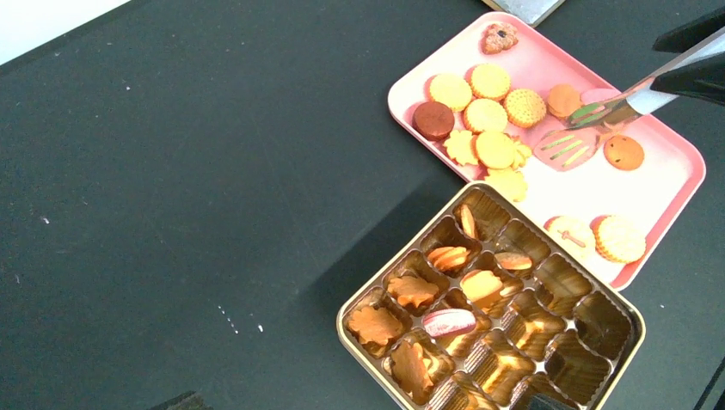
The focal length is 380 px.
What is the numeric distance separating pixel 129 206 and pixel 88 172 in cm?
5.9

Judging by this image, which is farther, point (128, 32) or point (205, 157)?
point (128, 32)

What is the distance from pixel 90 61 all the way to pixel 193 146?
16.7cm

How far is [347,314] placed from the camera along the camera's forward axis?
0.28m

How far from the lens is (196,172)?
374 millimetres

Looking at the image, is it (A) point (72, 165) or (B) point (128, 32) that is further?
(B) point (128, 32)

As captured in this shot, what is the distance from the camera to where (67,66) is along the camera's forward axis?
1.354 ft

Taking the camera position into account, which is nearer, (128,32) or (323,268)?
(323,268)

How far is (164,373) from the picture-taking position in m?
0.31

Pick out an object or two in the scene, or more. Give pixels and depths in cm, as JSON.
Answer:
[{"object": "pink tray", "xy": [664, 184], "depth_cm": 39.5}]

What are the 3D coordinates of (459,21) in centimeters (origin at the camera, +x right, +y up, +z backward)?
(12.2, 23.0, -46.9)

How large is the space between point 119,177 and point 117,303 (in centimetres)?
12.4

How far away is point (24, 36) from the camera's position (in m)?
0.42

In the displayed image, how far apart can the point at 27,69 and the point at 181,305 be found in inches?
12.77

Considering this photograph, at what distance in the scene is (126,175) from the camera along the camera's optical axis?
0.37 meters

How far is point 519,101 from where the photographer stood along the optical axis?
0.41m

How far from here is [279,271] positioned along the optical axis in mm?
342

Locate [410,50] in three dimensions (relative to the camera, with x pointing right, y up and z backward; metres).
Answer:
(0.057, 0.185, -0.446)
